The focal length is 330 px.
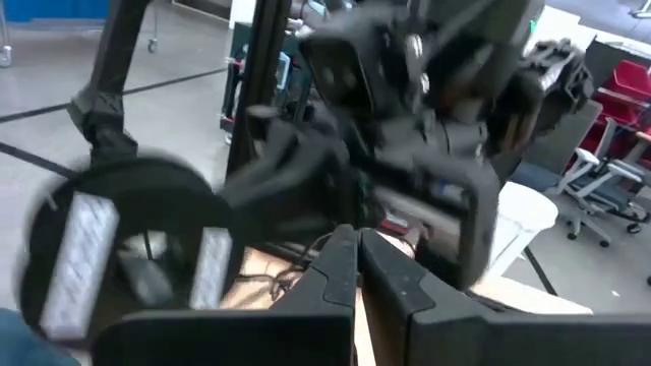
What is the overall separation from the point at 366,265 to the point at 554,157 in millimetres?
3032

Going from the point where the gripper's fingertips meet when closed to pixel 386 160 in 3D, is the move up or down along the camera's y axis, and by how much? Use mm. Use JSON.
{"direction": "up", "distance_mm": 30}

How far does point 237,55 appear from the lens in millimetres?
2221

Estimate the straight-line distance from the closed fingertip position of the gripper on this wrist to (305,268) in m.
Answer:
0.470

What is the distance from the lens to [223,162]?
226.6cm

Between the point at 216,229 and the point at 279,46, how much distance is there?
0.348 metres

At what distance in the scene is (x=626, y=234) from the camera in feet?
11.198

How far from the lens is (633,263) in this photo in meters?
2.871

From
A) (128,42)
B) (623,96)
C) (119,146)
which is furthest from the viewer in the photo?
(623,96)

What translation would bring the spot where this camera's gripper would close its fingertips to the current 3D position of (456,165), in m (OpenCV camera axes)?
(0.038, -0.026, 0.015)

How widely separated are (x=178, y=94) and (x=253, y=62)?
3036 mm

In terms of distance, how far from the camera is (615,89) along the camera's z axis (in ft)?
11.611

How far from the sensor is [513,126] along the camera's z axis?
23.8 cm

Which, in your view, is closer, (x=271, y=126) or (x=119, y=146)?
(x=271, y=126)

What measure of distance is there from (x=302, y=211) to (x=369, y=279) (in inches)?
3.08

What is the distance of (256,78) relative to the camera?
44.1 cm

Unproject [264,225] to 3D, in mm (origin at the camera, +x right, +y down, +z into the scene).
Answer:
(-28, 18, 151)

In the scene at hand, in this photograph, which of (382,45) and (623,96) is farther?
(623,96)

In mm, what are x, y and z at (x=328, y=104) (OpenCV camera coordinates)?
(1, -47, 190)

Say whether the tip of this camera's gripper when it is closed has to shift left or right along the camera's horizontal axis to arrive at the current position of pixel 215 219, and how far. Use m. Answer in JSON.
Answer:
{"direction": "left", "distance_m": 0.058}

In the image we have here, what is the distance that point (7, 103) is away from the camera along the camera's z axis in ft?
6.905

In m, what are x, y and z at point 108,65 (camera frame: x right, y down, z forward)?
(-0.342, -0.187, 0.510)

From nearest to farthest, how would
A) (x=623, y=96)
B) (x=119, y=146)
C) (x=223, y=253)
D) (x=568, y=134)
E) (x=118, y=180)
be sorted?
(x=118, y=180), (x=223, y=253), (x=119, y=146), (x=568, y=134), (x=623, y=96)

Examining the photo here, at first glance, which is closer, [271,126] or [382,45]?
[382,45]

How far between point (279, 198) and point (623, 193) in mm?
3970

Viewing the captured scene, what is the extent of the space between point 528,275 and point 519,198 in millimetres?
938

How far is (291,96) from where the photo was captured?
2437 millimetres
